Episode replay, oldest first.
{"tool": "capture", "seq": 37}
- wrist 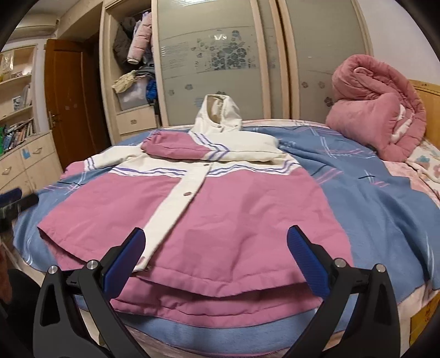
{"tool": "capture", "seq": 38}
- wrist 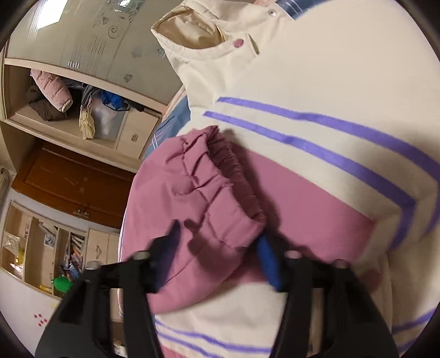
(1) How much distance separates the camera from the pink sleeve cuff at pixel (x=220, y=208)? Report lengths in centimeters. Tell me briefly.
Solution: Around 10.1 cm.
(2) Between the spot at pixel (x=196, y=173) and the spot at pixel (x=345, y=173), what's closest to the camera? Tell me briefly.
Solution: The spot at pixel (x=345, y=173) sits closer.
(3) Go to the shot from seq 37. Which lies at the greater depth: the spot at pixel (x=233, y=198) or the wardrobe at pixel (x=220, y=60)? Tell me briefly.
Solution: The wardrobe at pixel (x=220, y=60), it's more distant.
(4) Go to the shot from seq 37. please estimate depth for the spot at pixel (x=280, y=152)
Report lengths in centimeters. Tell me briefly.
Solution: Close to 42.2 cm.
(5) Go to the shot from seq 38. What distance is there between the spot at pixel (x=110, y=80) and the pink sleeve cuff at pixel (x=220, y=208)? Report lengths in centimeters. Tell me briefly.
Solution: Approximately 90.2 cm.
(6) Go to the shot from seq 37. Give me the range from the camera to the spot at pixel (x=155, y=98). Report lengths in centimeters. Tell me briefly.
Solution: Its depth is about 117.7 cm.
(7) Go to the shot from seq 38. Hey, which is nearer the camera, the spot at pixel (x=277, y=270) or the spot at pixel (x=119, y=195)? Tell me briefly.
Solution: Should be the spot at pixel (x=277, y=270).
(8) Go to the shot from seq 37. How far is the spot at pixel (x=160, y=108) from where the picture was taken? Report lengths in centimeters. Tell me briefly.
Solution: That's 117.3 cm.
